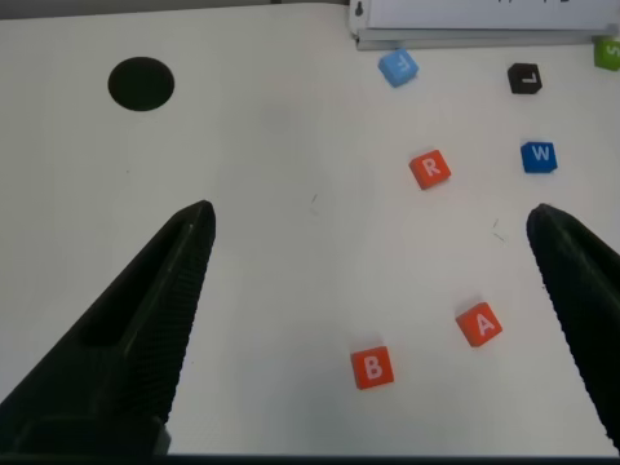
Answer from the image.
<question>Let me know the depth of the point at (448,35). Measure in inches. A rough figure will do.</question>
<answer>17 in</answer>
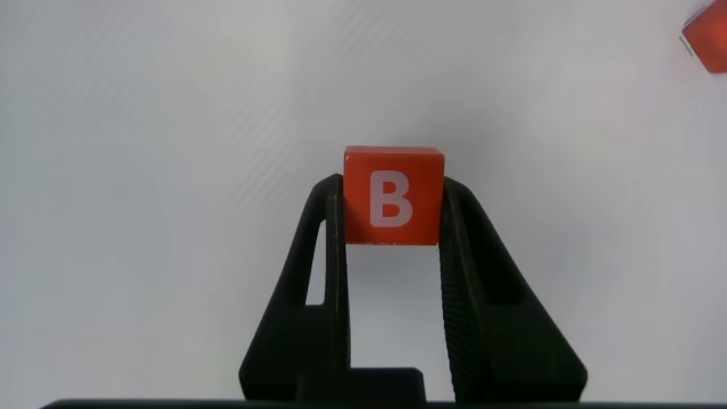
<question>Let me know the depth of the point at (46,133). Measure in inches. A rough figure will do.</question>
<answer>7 in</answer>
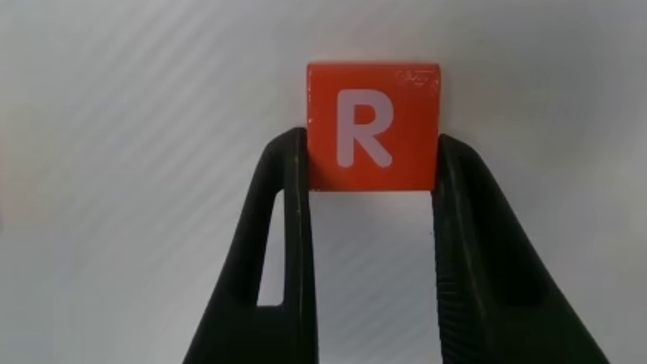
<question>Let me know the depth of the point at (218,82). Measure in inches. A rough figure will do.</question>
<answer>5 in</answer>
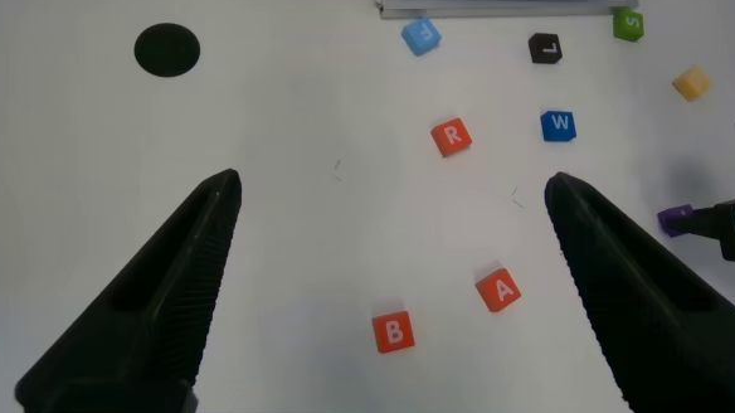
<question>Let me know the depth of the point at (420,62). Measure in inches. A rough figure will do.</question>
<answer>17 in</answer>
